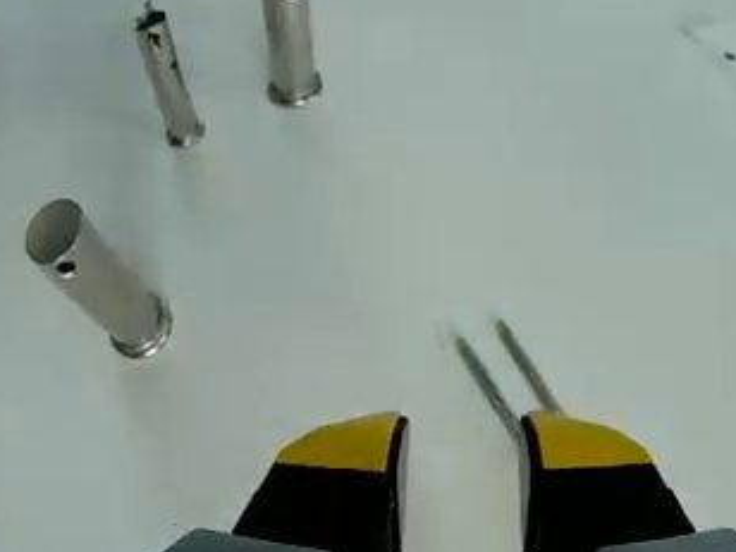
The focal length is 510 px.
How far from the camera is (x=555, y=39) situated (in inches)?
9.74

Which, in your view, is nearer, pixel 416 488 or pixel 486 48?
pixel 416 488

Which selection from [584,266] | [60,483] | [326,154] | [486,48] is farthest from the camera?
[486,48]

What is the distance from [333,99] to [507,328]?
0.423ft

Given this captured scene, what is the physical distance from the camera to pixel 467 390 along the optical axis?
0.161 meters

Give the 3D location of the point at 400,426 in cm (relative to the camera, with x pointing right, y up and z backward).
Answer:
(0.6, -3.3, -10.9)

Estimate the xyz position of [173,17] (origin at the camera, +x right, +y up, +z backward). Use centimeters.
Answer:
(-12.1, 14.6, -25.8)

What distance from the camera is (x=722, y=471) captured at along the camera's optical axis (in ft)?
0.458

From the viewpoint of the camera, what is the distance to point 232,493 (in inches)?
5.72

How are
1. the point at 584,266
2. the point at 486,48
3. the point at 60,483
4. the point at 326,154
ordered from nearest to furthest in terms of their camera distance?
1. the point at 60,483
2. the point at 584,266
3. the point at 326,154
4. the point at 486,48

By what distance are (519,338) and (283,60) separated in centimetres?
14.7

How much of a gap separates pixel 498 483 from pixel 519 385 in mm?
34

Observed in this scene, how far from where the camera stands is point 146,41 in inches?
6.38

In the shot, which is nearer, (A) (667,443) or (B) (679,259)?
(A) (667,443)

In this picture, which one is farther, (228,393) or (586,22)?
(586,22)

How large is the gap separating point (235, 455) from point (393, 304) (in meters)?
0.074

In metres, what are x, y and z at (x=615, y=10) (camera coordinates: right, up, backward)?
(0.159, 0.169, -0.267)

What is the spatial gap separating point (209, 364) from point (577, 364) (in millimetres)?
124

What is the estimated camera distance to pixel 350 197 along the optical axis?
19.7 cm

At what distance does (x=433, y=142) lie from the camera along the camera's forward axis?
8.25 inches

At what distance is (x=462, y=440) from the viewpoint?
153 millimetres

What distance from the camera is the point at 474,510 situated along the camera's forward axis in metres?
0.142

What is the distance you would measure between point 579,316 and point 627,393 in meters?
0.033
